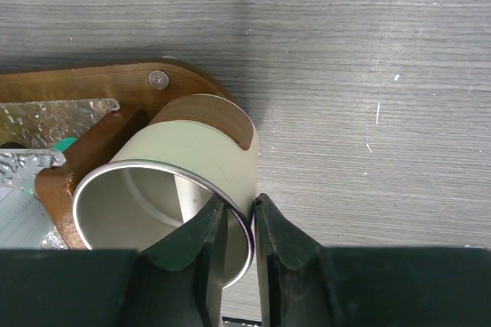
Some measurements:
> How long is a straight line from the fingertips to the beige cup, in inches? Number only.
1.6
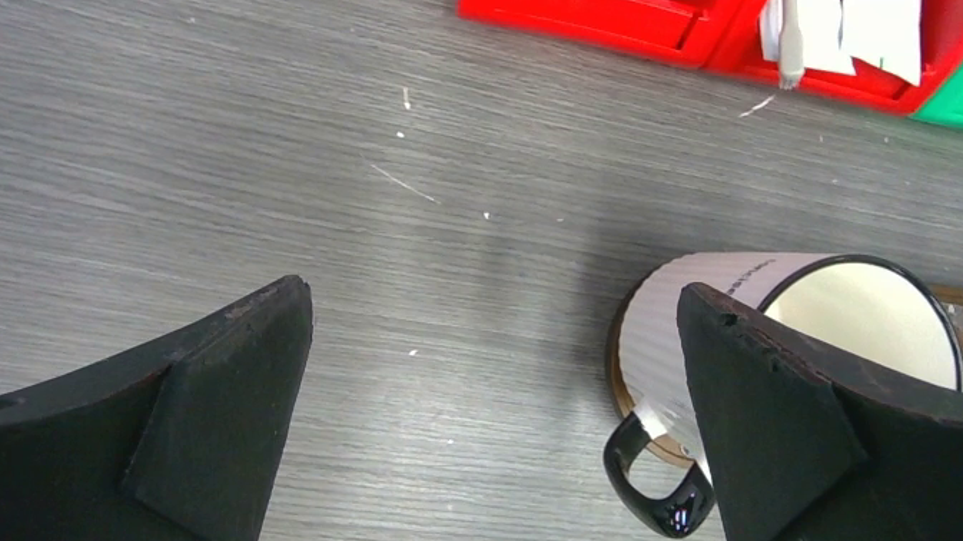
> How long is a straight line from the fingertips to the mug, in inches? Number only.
5.7
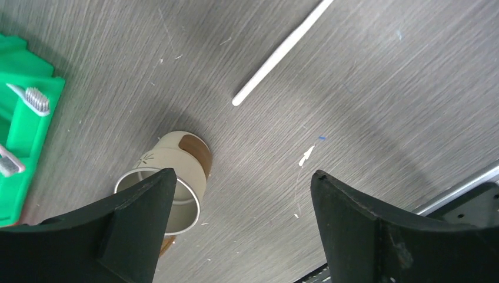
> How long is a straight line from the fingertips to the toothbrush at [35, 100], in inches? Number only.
7.5
